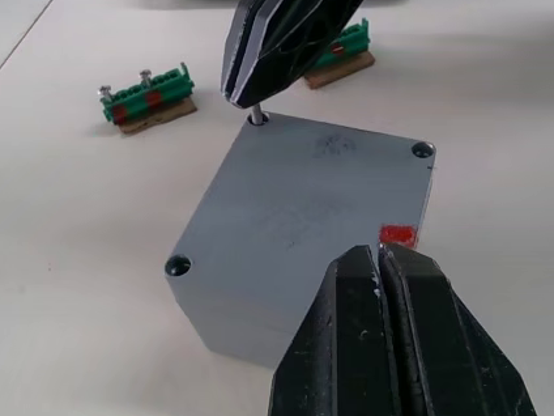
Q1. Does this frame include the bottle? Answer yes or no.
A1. No

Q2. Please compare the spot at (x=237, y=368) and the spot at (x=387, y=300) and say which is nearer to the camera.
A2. The spot at (x=387, y=300)

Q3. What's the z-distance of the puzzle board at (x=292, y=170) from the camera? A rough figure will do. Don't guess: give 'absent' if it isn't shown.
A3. absent

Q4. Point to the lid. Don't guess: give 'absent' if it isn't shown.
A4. (x=310, y=202)

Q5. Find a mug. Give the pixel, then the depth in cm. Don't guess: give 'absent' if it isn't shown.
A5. absent

